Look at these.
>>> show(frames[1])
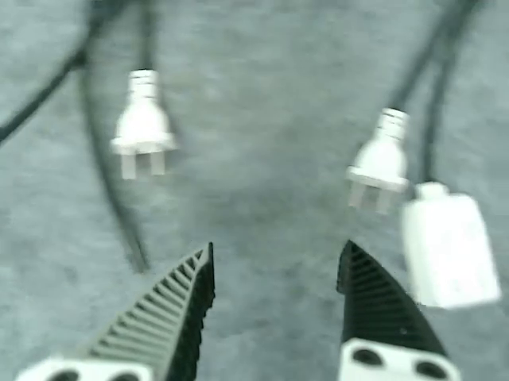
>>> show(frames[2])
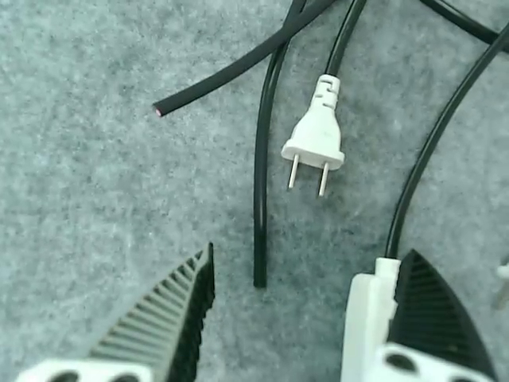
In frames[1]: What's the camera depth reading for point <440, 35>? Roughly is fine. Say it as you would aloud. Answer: six inches
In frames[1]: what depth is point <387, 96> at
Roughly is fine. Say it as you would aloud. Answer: six inches
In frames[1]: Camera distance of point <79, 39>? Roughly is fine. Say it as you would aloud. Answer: six inches
